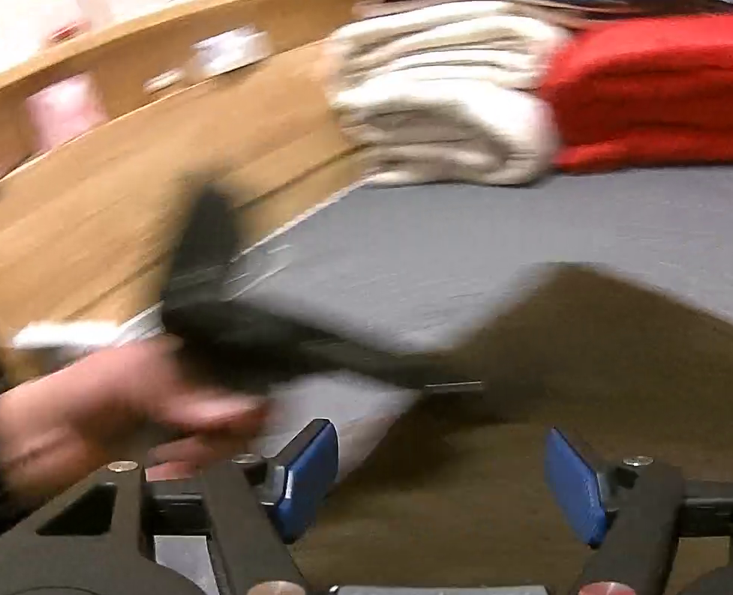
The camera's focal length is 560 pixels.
### In the actual world, the spot at pixel 494,275 is how far from the spot at pixel 710,189?
A) 909 millimetres B) 583 millimetres C) 373 millimetres
C)

### In the actual world, the spot at pixel 336,405 is how far from the spot at pixel 217,358?
A) 365 millimetres B) 740 millimetres
A)

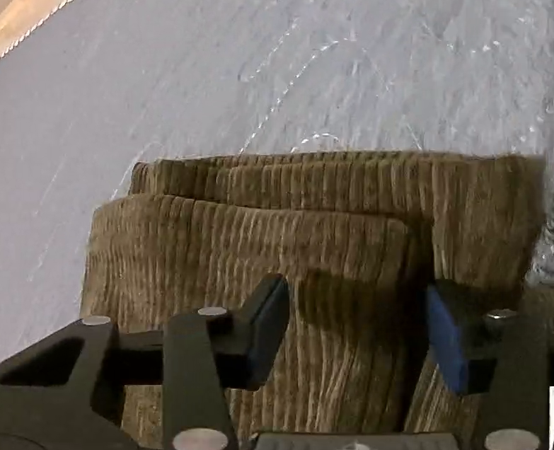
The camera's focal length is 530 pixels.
### In the actual world, the spot at pixel 200,347 is how far from the spot at pixel 145,37?
A) 386 millimetres B) 269 millimetres
A)

### In the actual world, the spot at pixel 228,122 is how far from the spot at pixel 440,163?
A) 713 millimetres B) 340 millimetres C) 77 millimetres D) 162 millimetres
D)

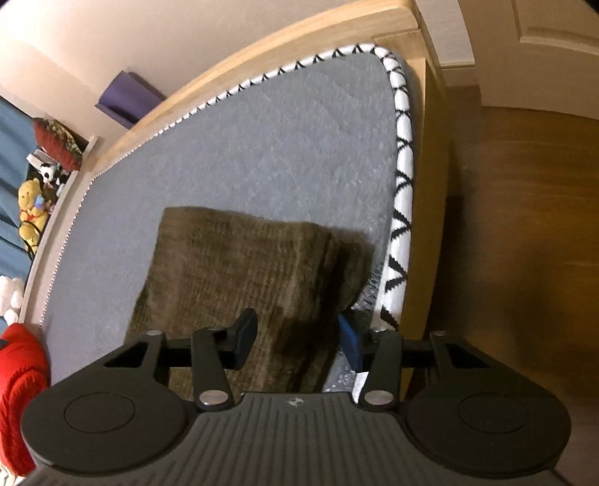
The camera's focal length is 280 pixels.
### In the actual world, the spot at pixel 434,119 is how far from the spot at pixel 366,70?
A) 44 millimetres B) 96 millimetres
B)

### In the actual world, the spot at pixel 468,187 is how far from the spot at pixel 229,335?
A) 632 millimetres B) 132 millimetres C) 222 millimetres D) 375 millimetres
A)

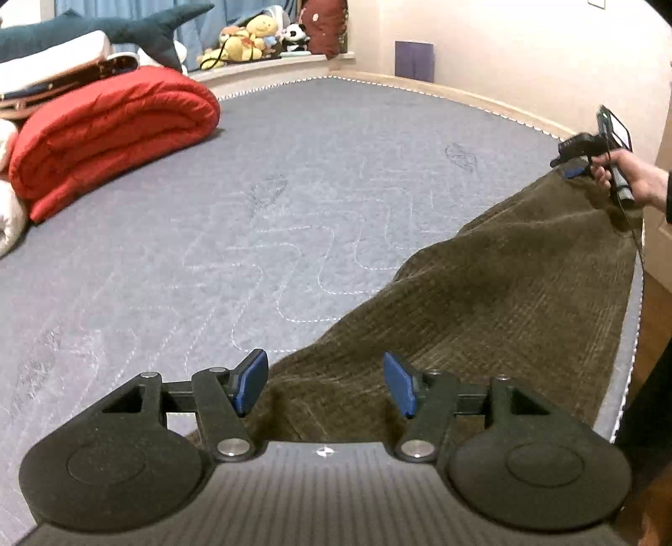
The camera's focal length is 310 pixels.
### In the actual world, the spot at pixel 163,266 is how far from the spot at pixel 208,389?
A) 162 millimetres B) 83 millimetres C) 319 millimetres
C)

### In the actual world, the spot at pixel 351,42 is how far from the spot at pixel 458,32?
A) 1200 millimetres B) 2560 millimetres C) 562 millimetres
C)

